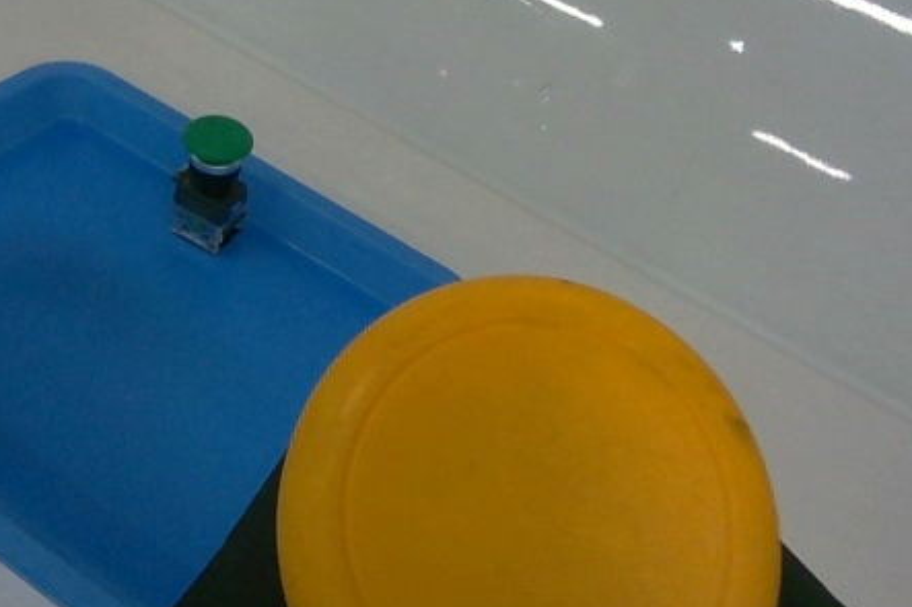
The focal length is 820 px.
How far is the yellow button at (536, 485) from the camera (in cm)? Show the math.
Real size ≈ 3.9 cm
Edge pixels: (281, 485), (770, 485)
Apparent size = 770 - 281 = 489 px
Depth = focal length × real size / apparent size = 820 × 3.9 / 489 = 6.5 cm
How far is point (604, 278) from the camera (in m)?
0.566
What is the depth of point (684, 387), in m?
0.067
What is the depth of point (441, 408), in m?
0.067
